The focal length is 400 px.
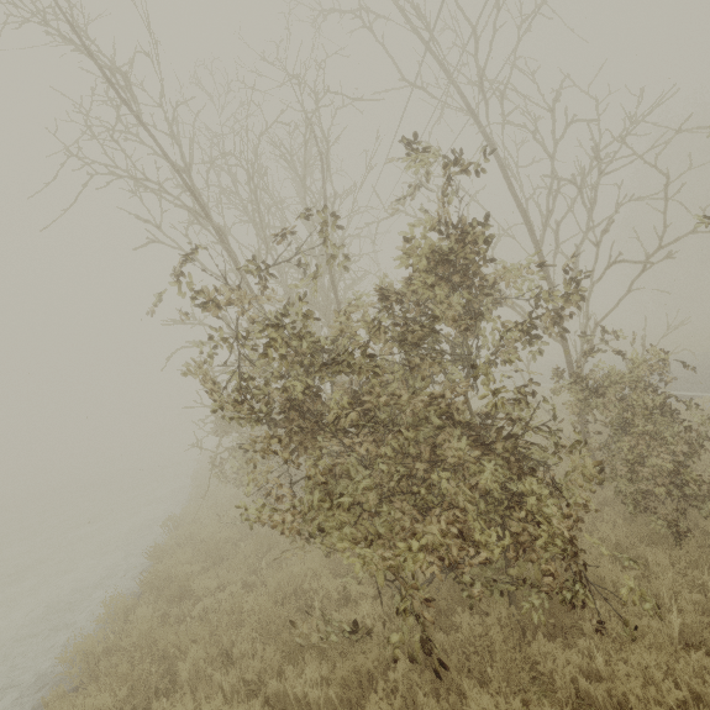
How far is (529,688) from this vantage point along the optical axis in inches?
166

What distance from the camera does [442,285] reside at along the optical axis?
15.3ft

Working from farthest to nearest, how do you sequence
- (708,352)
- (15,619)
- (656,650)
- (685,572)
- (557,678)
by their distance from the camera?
1. (708,352)
2. (15,619)
3. (685,572)
4. (557,678)
5. (656,650)

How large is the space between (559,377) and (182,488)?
1828cm

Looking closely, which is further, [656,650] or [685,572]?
[685,572]

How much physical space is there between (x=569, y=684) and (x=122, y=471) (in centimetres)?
3443

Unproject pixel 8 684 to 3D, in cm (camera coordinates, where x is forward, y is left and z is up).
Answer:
(693, 613, -581)

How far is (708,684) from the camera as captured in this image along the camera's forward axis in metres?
3.88

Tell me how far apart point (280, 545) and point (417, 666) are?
5060 mm

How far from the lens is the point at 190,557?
29.2 ft

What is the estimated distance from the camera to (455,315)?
4.12m

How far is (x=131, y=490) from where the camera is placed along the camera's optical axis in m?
22.3

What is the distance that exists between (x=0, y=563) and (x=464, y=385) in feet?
65.4

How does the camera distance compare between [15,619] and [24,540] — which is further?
[24,540]

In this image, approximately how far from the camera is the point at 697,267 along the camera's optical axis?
33787 millimetres

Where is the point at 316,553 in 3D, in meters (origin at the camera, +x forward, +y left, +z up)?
(7.07, 0.69, -3.52)

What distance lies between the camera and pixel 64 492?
89.5ft

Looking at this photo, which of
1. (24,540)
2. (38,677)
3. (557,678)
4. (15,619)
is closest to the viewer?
(557,678)

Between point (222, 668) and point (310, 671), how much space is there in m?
1.57

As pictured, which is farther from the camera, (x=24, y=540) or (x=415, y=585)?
(x=24, y=540)

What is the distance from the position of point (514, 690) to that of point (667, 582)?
2.44m

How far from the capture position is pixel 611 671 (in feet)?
13.7

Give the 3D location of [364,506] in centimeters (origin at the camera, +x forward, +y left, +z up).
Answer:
(429, -10, -163)
